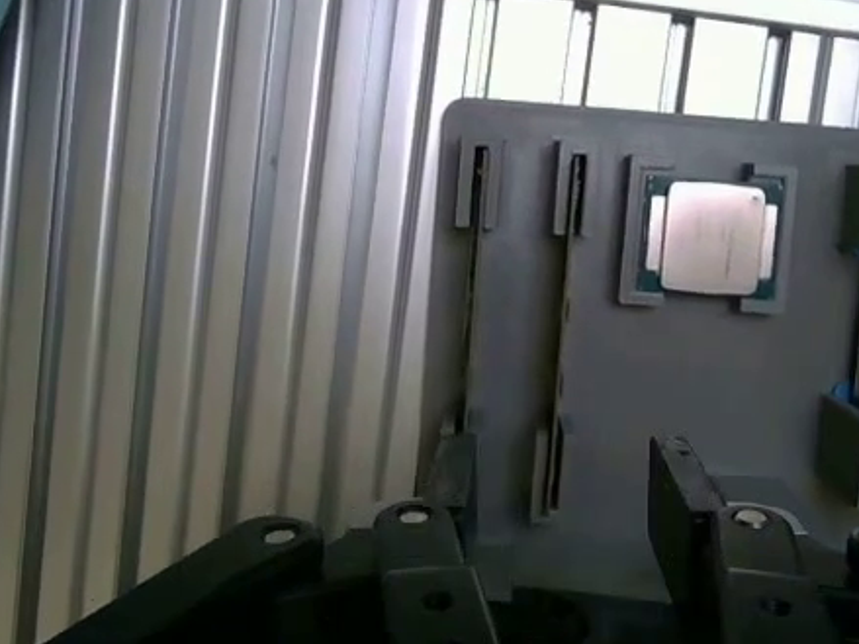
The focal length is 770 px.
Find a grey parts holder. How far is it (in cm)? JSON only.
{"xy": [560, 370], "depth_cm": 30.1}
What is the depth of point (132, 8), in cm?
30.5
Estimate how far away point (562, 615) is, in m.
0.273
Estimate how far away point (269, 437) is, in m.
0.316
